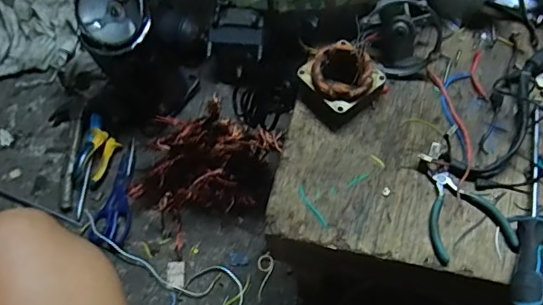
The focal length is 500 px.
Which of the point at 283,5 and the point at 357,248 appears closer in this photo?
the point at 357,248

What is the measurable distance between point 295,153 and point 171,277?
0.394m

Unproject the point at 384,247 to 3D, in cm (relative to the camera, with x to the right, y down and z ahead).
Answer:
(11.8, 9.8, 50.2)

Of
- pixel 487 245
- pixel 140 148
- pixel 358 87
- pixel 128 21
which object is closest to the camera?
pixel 487 245

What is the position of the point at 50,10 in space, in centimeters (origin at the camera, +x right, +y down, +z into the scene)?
(-43.1, -27.7, 106.9)

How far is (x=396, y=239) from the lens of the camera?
19.92 inches

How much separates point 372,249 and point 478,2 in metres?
0.358

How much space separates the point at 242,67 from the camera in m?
0.971

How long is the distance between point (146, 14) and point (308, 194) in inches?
17.27

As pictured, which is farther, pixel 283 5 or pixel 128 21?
pixel 128 21

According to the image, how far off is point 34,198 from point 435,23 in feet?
2.442

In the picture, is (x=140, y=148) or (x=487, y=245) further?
(x=140, y=148)

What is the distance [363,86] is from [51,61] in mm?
740

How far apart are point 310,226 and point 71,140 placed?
59.5 centimetres

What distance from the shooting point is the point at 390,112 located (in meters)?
0.580

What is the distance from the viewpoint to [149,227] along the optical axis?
0.895 metres

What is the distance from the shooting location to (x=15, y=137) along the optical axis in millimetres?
988

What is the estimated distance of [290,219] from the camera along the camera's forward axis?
1.729 ft

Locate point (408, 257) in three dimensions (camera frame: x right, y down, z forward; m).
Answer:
(0.141, 0.107, 0.495)

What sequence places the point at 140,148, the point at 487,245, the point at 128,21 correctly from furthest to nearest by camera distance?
1. the point at 140,148
2. the point at 128,21
3. the point at 487,245

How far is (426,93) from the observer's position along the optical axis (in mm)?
588

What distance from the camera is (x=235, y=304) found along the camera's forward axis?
808 millimetres

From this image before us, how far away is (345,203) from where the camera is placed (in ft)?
1.740
